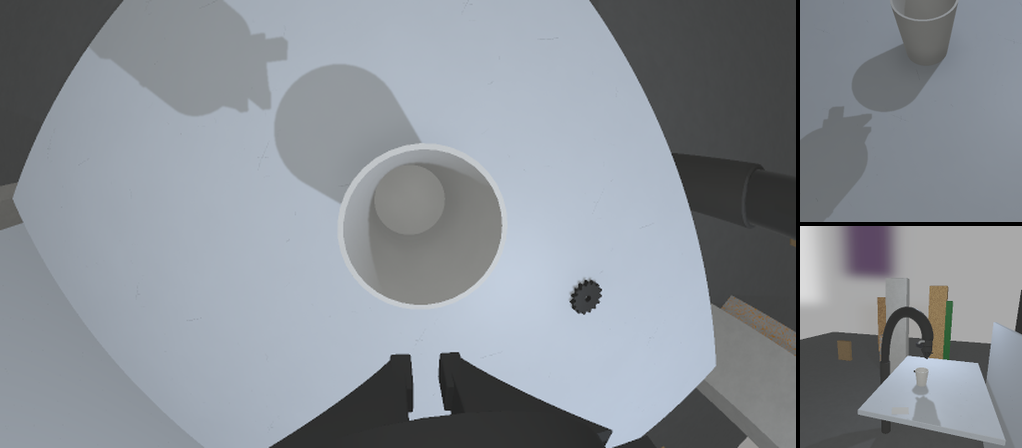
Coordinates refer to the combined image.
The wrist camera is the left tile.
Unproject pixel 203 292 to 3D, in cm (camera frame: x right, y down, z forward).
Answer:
(-18.7, 6.5, 28.4)

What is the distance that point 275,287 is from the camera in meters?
0.28

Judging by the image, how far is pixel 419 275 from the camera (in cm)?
21.2

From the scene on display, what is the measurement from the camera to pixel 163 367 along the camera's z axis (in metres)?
0.30

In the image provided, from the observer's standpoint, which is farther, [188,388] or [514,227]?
[188,388]

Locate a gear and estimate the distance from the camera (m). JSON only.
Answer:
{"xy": [580, 299], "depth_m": 0.295}

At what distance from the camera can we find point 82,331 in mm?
340

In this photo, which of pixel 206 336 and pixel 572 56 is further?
pixel 206 336

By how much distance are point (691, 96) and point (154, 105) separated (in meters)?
1.60

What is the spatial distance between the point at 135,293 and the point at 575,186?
456mm

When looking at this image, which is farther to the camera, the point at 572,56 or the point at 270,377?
the point at 270,377

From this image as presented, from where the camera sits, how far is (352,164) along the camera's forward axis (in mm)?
264

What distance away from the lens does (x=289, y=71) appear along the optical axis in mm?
244

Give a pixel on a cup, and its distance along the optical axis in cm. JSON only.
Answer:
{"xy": [421, 226], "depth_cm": 27.4}

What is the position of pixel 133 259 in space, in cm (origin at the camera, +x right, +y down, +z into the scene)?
(-27.5, 3.7, 27.3)

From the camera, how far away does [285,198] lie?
267mm

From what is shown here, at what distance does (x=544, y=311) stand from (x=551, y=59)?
0.765 feet

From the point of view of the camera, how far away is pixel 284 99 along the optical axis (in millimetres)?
249

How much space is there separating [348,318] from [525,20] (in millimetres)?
308
